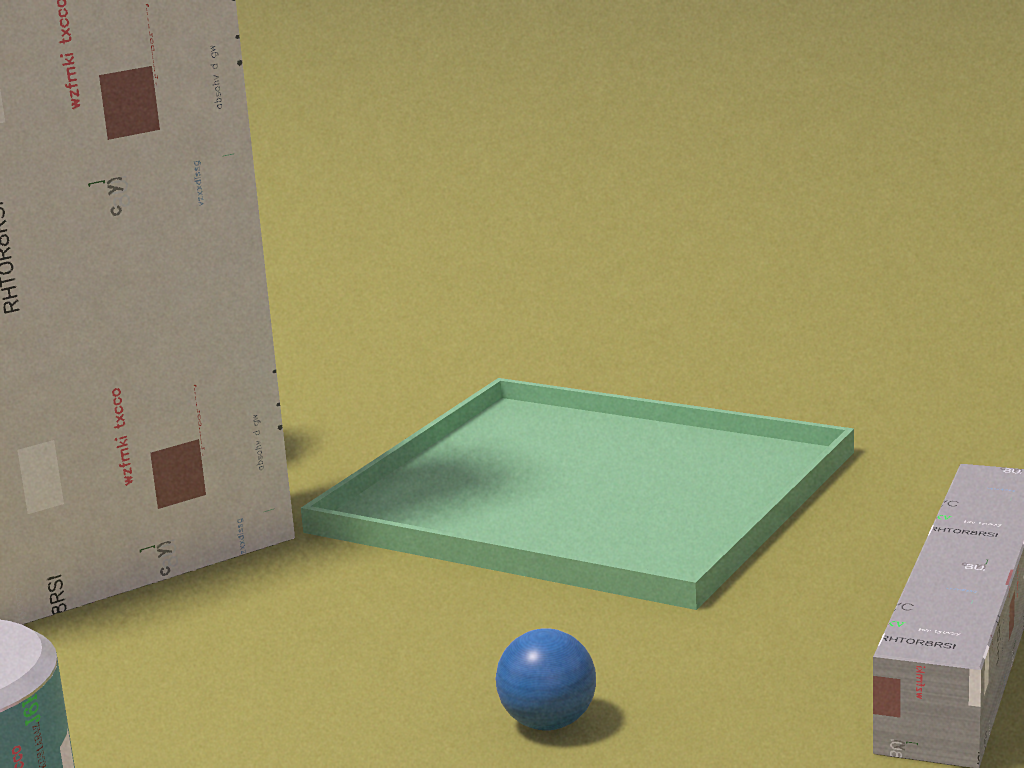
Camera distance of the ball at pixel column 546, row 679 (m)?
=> 0.776
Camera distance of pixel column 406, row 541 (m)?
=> 0.958
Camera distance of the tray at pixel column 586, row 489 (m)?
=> 1.010
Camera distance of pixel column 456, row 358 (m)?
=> 1.214
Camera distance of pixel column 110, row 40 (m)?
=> 0.864
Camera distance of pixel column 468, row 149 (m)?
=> 1.705
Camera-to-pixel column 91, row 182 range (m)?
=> 0.876
